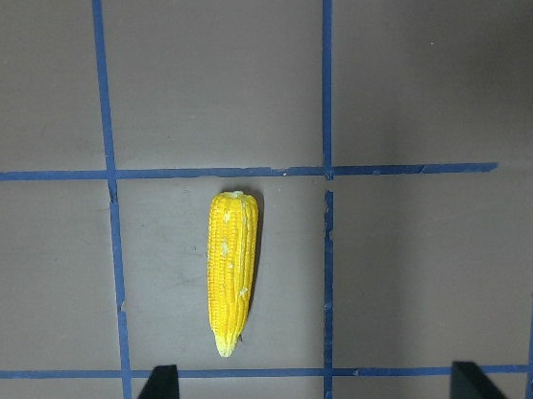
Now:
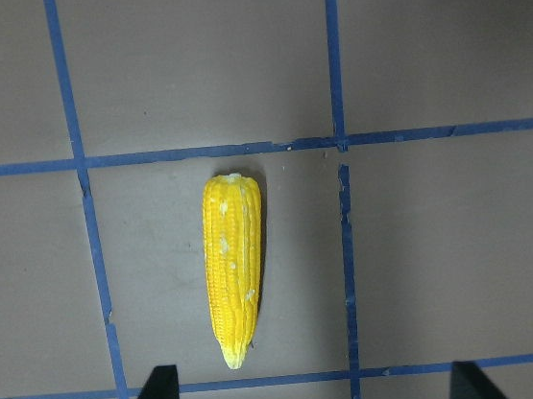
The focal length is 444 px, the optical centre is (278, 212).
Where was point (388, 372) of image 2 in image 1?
[357, 373]
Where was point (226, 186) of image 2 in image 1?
[230, 200]
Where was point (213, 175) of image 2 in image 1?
[220, 191]
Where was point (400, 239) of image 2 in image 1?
[374, 256]
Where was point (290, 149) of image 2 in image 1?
[285, 174]
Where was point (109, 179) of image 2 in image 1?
[133, 189]
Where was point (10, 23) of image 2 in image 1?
[66, 57]
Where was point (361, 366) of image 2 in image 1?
[334, 366]
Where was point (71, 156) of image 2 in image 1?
[104, 168]
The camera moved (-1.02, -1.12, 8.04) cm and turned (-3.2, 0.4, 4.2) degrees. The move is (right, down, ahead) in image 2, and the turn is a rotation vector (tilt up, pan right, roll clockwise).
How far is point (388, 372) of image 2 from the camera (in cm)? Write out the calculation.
Same point in image 1: (357, 373)
Lens distortion: small
With the camera's turn undone = (357, 373) rotated by (3.2, -0.4, -4.2) degrees = (363, 339)
Parallax in y = 339 − 372 = -33 px
Pixels from centre = 339 − 212 = 127 px
Depth = (focal length × move down − pixels from centre × move ahead) ÷ parallax = (444 × (-1.12) − 127 × 8.04) ÷ (-33) = (-497.28 − 1021.08) ÷ (-33) = -1518.36 ÷ (-33) = 46.0 cm
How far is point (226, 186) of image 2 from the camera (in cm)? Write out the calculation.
Same point in image 1: (230, 200)
Lens distortion: small
With the camera's turn undone = (230, 200) rotated by (3.2, -0.4, -4.2) degrees = (225, 179)
Parallax in y = 179 − 186 = -7 px, too small to triangulate
Depth by eye ≈ 37.7 cm
